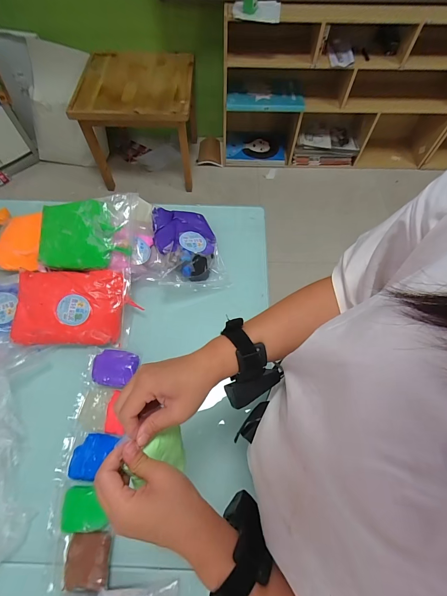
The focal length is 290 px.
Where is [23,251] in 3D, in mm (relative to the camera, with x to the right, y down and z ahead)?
(-505, -116, 729)

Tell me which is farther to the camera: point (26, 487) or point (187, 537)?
point (26, 487)

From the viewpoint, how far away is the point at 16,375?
611 mm

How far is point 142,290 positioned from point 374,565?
2.165ft

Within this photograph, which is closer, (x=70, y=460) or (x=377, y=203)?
(x=70, y=460)

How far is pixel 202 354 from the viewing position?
339 millimetres

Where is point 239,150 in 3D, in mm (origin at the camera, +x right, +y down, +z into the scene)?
(100, -932, 1826)

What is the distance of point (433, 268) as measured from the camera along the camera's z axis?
183 mm

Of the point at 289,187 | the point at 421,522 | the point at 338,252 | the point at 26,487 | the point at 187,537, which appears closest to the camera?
the point at 421,522

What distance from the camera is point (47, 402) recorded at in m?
0.633

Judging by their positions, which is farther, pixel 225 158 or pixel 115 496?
pixel 225 158

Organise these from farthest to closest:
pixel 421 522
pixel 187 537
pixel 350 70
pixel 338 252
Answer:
pixel 338 252 → pixel 350 70 → pixel 187 537 → pixel 421 522

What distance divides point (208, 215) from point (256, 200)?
1116 mm

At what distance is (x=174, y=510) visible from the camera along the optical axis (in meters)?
0.265

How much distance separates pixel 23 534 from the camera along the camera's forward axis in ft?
1.646

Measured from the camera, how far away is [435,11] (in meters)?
1.048

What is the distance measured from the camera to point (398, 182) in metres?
1.753

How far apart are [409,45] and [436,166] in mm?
826

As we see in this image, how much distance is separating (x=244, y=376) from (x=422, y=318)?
22.1cm

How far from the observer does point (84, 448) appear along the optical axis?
566 millimetres

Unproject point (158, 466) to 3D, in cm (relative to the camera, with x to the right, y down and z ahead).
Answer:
(-6.7, 17.3, 29.7)

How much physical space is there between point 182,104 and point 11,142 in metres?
1.094

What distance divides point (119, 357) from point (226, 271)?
1.093ft
